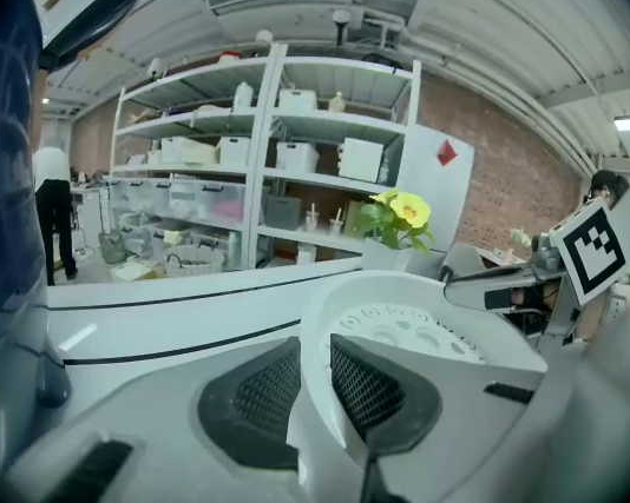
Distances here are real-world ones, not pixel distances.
- the spot at [387, 178] to the spot at [415, 173] dist: 21.2 cm
- shallower of the spot at [185, 194] and the spot at [430, 149]: the spot at [430, 149]
- camera-to-spot at [260, 117] distance: 99.2 cm
- the spot at [387, 178] camera range: 120.2 cm
- depth at the spot at [415, 173]: 104.4 cm
- depth to the spot at [304, 173]: 111.3 cm
- the spot at [460, 180] observed depth: 102.2 cm
